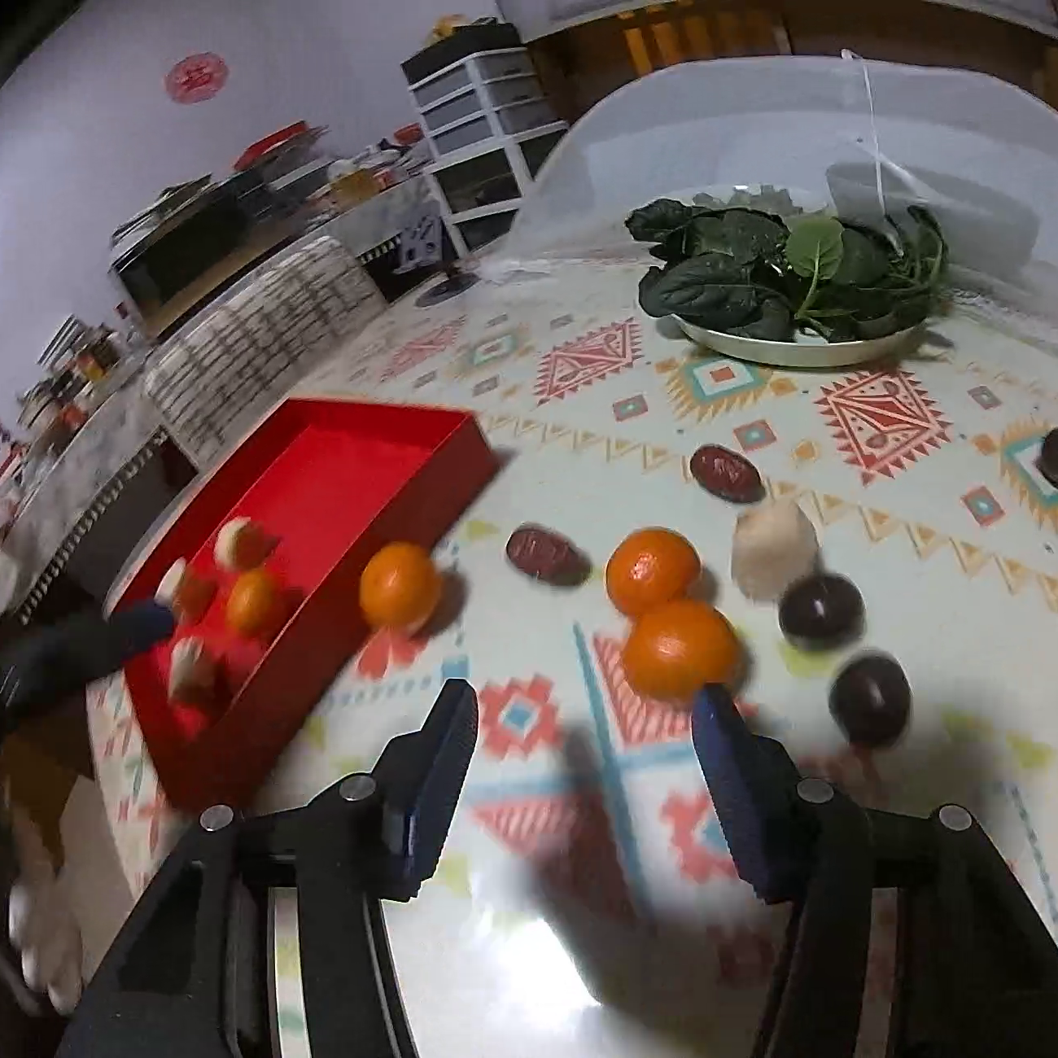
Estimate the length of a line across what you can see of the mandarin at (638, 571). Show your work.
Actual size ≈ 3.1 cm
Opposite edges: (606, 586), (693, 549)
Size in the image = √((693 - 606)² + (586 - 549)²) = 95 px
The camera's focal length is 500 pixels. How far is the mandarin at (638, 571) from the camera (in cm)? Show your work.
Depth = focal length · actual size / size in the image = 500 · 3.1 / 95 = 16.3 cm
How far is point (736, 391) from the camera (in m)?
0.245
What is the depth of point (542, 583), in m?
0.201
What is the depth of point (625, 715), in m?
0.159
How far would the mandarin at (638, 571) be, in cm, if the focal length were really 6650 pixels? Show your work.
Depth = focal length · actual size / size in the image = 6650 · 3.1 / 95 = 217.0 cm
